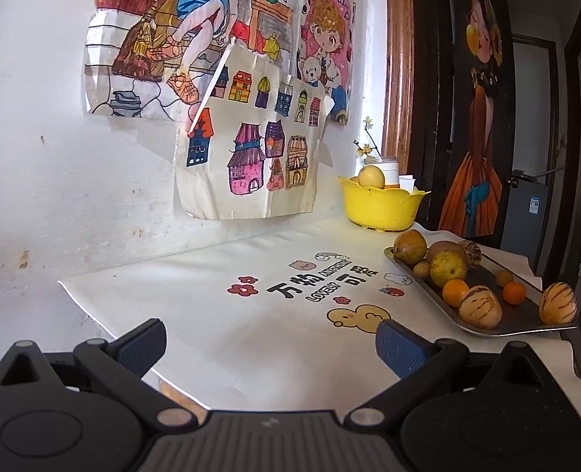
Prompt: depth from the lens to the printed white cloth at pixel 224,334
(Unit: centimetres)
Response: 25 cm

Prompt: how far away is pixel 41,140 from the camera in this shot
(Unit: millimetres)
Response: 240 mm

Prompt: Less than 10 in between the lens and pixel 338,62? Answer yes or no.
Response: No

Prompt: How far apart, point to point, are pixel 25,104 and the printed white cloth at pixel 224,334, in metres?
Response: 0.28 m

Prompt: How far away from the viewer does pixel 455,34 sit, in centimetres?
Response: 93 cm

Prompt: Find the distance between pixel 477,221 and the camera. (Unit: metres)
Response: 1.27 m

